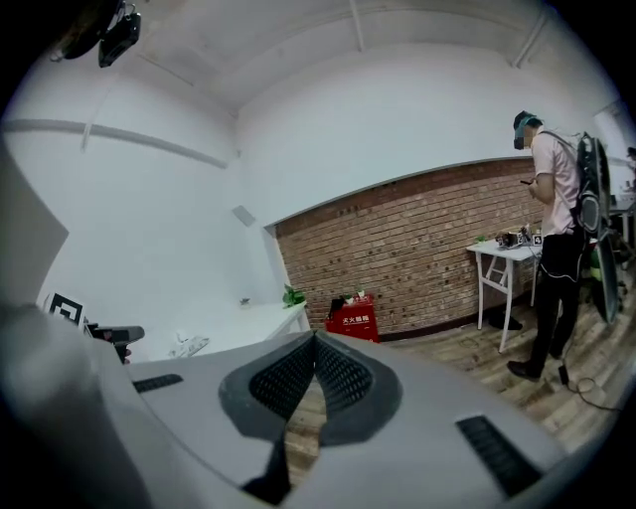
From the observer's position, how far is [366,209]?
1197 mm

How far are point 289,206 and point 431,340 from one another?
68.74 inches

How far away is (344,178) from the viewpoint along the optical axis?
1085 mm

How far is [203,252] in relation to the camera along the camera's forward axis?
36.55 inches

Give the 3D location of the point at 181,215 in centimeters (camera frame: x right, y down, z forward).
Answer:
(-93.4, -29.0, 80.6)

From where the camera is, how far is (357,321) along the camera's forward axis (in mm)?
1163

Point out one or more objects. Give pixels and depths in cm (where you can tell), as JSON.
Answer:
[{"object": "person", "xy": [556, 199]}, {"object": "pack", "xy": [190, 345], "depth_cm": 49.4}]

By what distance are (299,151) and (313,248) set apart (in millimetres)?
881

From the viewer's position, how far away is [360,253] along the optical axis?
1269 mm

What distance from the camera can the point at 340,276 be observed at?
4.457 feet

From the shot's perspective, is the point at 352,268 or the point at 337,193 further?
the point at 352,268

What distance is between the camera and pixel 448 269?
102.6 centimetres

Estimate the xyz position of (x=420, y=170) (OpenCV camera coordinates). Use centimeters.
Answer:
(76.3, -64.4, 89.6)

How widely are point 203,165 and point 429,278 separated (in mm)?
2174

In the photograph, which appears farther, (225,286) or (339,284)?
(339,284)

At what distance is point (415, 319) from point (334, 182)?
1.39 m

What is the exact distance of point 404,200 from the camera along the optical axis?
3.546 feet
